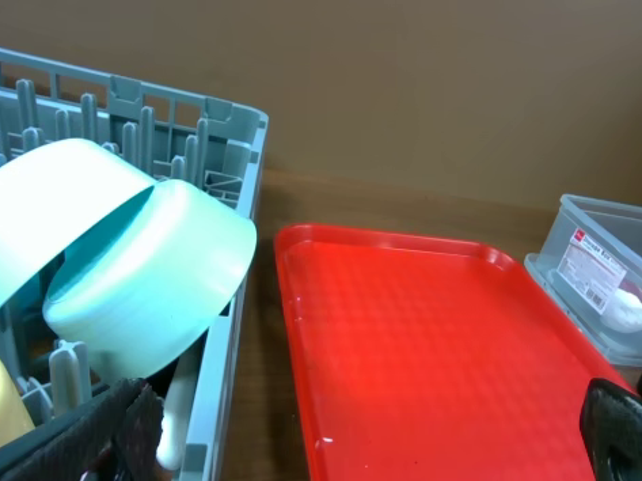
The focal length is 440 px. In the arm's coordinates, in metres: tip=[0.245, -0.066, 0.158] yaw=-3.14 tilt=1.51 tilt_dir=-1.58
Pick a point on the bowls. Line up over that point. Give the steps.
Bowls: pixel (140, 277)
Spot straight below the gripper: below the picture
Offset right in the picture: about -0.089 m
Offset up in the picture: about 0.095 m
Picture right, in the arm's axes = (cos(yaw), sin(yaw)) = (cos(-3.14), sin(-3.14)) = (-1.000, -0.002)
Picture up, in the arm's axes = (-sin(yaw), cos(yaw)) = (0.002, -1.000)
Move = offset right * picture right + offset up * picture up = -0.089 * (-1.000, -0.002) + 0.095 * (0.002, -1.000) = (0.089, -0.095) m
Target = tip + move = (0.245, -0.066) + (0.089, -0.095) = (0.334, -0.161) m
Distance to move = sqrt(0.089^2 + (-0.095)^2) = 0.130 m
Already lined up (within 0.02 m)? 0.130 >= 0.02, so no
